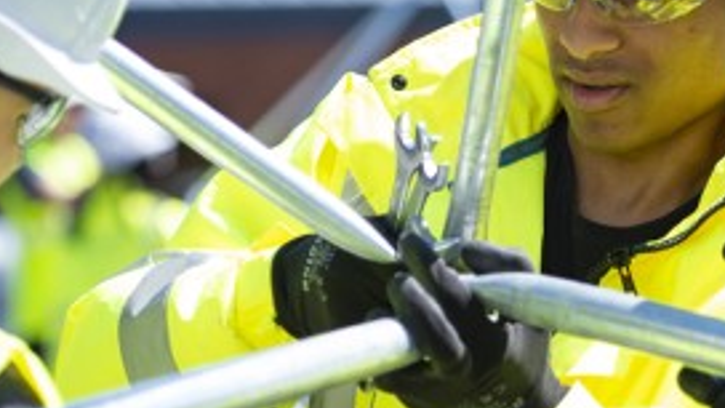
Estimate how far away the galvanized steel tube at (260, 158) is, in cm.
252.0
